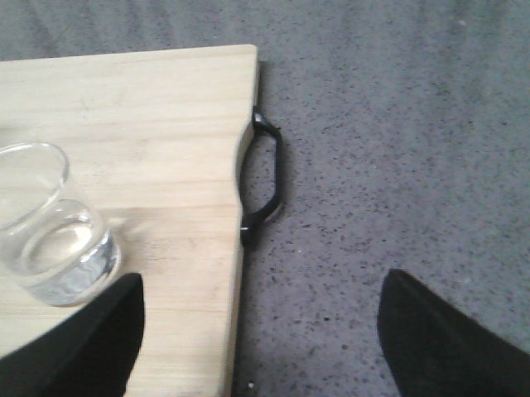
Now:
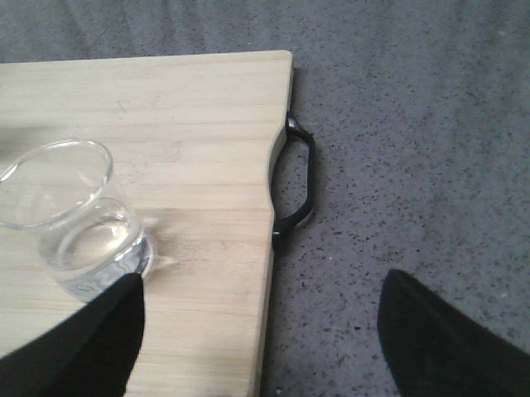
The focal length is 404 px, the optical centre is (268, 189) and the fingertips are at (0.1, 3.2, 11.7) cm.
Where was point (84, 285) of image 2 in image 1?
[49, 289]
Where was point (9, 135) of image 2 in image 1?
out of view
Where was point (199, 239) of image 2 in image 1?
[167, 237]
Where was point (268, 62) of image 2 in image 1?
[234, 56]
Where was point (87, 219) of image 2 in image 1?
[49, 222]
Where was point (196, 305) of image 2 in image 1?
[165, 304]
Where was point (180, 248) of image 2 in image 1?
[147, 247]
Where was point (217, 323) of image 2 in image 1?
[186, 321]
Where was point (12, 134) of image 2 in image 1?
out of view
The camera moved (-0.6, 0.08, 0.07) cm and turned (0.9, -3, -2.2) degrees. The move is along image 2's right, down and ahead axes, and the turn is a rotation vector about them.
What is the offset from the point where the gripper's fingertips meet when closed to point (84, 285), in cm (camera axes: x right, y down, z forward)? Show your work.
Match in image 1: (49, 289)
Lens distortion: small, but the point shifts too little to triangulate reliably
Depth by eye ≈ 17.8 cm
Right of the camera = (x - centre x) · depth / focal length = (84 - 268) · 17.8 / 404 = -8.1 cm
Down from the camera = (y - centre y) · depth / focal length = (285 - 189) · 17.8 / 404 = 4.2 cm
From the fingertips = (right, down, depth) - fingertips = (-8.1, 4.2, 17.8) - (0.1, 3.2, 11.7) = (-8.2, 1.0, 6.1) cm
Is that point where the fingertips would close? no
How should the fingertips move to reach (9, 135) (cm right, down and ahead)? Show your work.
Match in image 1: out of view, so can't triangulate
Depth by eye ≈ 29.6 cm
Right of the camera ≈ -18.7 cm
Down from the camera ≈ -3.9 cm
From the fingertips = (right, down, depth) - fingertips = (-18.7, -3.9, 29.6) - (0.1, 3.2, 11.7) = (-18.8, -7.1, 17.9) cm
Is that point where the fingertips would close? no
